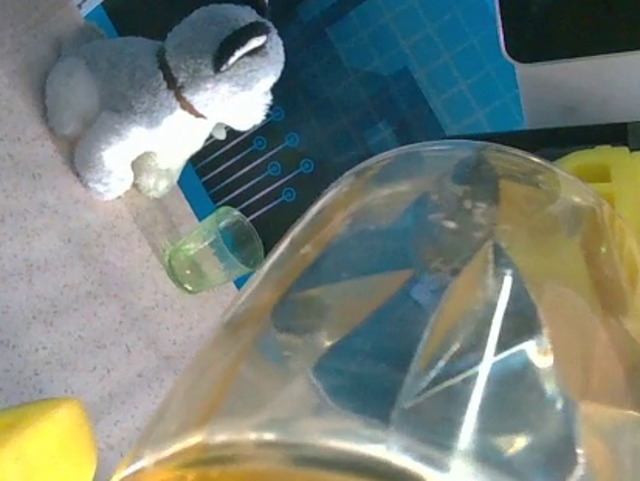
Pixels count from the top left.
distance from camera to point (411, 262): 8.4 centimetres
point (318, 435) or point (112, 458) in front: Point (318, 435)
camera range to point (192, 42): 54.5 centimetres
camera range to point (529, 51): 15.2 centimetres
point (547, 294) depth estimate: 8.1 centimetres
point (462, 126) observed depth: 67.2 centimetres
